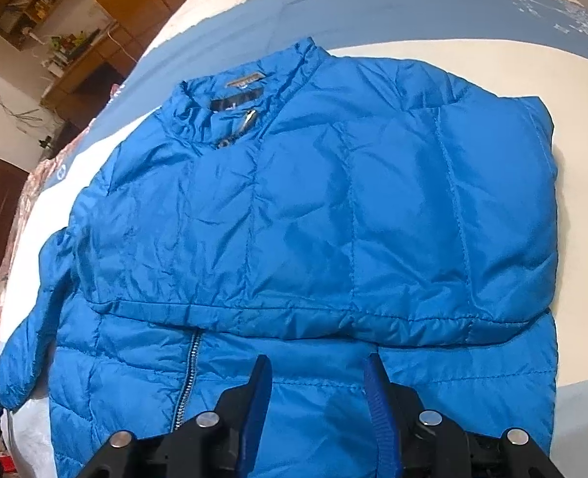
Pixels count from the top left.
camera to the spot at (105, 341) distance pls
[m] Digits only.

0.220

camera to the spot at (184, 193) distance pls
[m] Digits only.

0.234

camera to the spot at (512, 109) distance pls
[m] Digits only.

0.145

